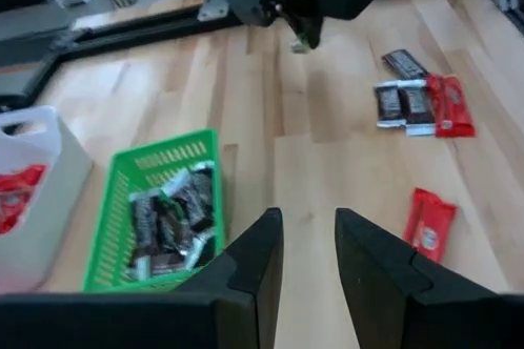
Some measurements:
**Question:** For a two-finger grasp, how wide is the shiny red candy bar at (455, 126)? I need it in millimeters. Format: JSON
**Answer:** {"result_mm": 34}

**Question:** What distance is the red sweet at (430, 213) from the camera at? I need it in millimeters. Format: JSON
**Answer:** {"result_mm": 287}

